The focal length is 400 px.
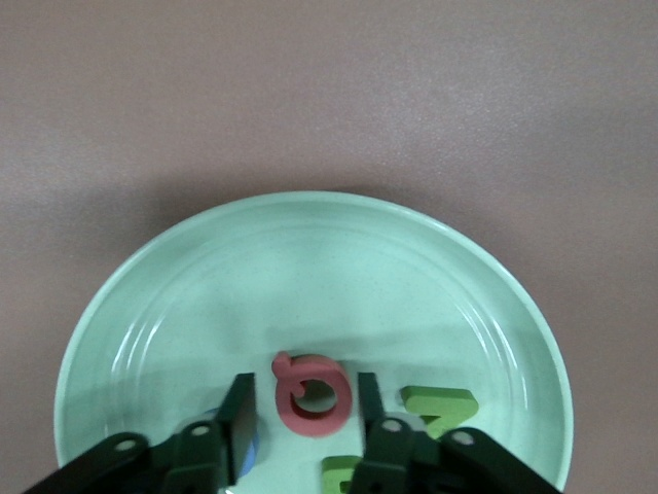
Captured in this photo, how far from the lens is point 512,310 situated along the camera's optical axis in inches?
5.74

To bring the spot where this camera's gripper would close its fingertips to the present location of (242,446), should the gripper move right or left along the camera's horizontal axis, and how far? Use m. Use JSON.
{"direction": "left", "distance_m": 0.019}

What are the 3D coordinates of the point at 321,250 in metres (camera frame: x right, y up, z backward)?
(-0.004, -0.001, -0.158)

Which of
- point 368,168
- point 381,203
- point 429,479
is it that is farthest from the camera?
point 368,168

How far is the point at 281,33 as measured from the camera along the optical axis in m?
0.147

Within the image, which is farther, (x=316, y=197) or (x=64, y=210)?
(x=64, y=210)

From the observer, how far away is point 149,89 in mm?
152

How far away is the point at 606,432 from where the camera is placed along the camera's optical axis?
17.7 cm

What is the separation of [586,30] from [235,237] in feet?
0.495

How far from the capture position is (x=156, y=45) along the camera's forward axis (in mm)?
149

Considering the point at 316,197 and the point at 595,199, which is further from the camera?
the point at 595,199

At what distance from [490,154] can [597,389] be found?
11.4 centimetres

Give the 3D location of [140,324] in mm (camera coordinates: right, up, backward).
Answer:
(-77, -31, -160)

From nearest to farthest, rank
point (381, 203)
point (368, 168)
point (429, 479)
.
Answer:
point (429, 479)
point (381, 203)
point (368, 168)

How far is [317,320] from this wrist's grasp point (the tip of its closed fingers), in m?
0.030

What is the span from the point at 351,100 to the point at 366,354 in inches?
4.05

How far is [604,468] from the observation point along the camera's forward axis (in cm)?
18.1

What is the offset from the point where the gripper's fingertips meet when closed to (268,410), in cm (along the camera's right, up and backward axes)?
(-1.7, -1.1, -1.0)

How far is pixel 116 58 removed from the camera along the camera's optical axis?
5.91 inches

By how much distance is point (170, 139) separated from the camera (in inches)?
6.12

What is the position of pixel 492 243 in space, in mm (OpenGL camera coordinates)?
(66, 2, -161)

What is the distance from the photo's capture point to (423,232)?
0.141 m

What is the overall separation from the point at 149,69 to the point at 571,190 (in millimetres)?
171

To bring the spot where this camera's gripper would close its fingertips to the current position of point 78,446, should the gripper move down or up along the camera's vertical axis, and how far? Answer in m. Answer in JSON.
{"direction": "down", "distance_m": 0.018}

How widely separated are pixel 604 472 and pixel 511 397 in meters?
0.068

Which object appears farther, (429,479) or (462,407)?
(462,407)

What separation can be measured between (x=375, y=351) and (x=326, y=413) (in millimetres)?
32
